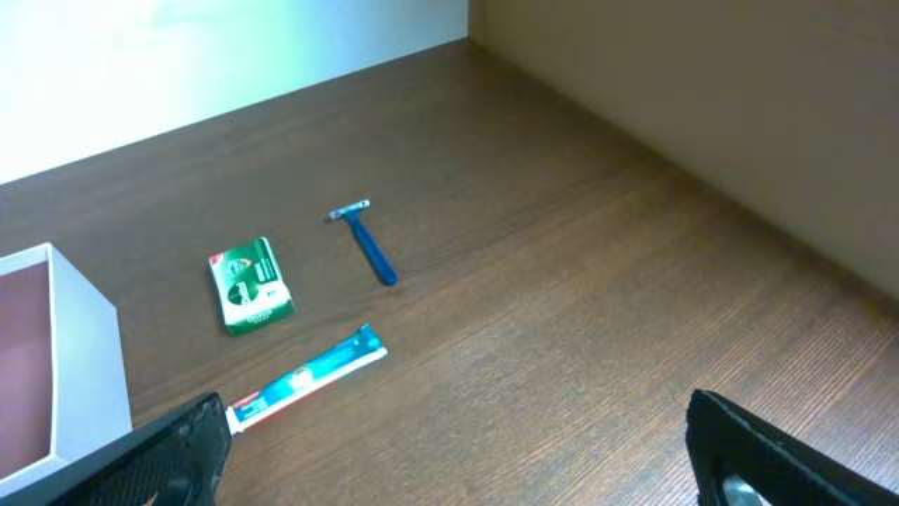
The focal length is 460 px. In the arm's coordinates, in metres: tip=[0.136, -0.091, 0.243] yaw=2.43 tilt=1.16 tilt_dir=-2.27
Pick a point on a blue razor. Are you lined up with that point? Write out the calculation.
Blue razor: at (347, 211)
Going straight down, the gripper lands: below the image
Gap right in the image ~ -0.116 m
Gap up in the image ~ 0.326 m
Image right, in the arm's axes = (cos(yaw), sin(yaw)) = (cos(2.43), sin(2.43)) = (-0.757, 0.653)
Image up, in the arm's axes = (-sin(yaw), cos(yaw)) = (-0.653, -0.757)
Move = gap right * image right + gap up * image up = -0.116 * (-0.757, 0.653) + 0.326 * (-0.653, -0.757) = (-0.125, -0.323) m
Target = tip + move = (0.136, -0.091) + (-0.125, -0.323) = (0.011, -0.414) m
Length of the move = sqrt((-0.125)**2 + (-0.323)**2) = 0.346 m
Lined up (within 0.02 m)? 0.346 >= 0.02, so no
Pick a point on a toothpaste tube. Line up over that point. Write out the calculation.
Toothpaste tube: at (360, 350)
Going straight down, the gripper lands: below the image
Gap right in the image ~ -0.079 m
Gap up in the image ~ 0.155 m
Image right, in the arm's axes = (cos(yaw), sin(yaw)) = (cos(2.43), sin(2.43)) = (-0.757, 0.653)
Image up, in the arm's axes = (-sin(yaw), cos(yaw)) = (-0.653, -0.757)
Move = gap right * image right + gap up * image up = -0.079 * (-0.757, 0.653) + 0.155 * (-0.653, -0.757) = (-0.041, -0.169) m
Target = tip + move = (0.136, -0.091) + (-0.041, -0.169) = (0.095, -0.260) m
Length of the move = sqrt((-0.041)**2 + (-0.169)**2) = 0.174 m
Lined up to begin with (within 0.02 m)? 0.174 >= 0.02, so no
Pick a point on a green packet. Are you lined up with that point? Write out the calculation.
Green packet: at (254, 295)
Going straight down, the gripper lands: below the image
Gap right in the image ~ -0.175 m
Gap up in the image ~ 0.199 m
Image right, in the arm's axes = (cos(yaw), sin(yaw)) = (cos(2.43), sin(2.43)) = (-0.757, 0.653)
Image up, in the arm's axes = (-sin(yaw), cos(yaw)) = (-0.653, -0.757)
Move = gap right * image right + gap up * image up = -0.175 * (-0.757, 0.653) + 0.199 * (-0.653, -0.757) = (0.003, -0.265) m
Target = tip + move = (0.136, -0.091) + (0.003, -0.265) = (0.139, -0.356) m
Length of the move = sqrt(0.003**2 + (-0.265)**2) = 0.265 m
Lined up (within 0.02 m)? 0.265 >= 0.02, so no
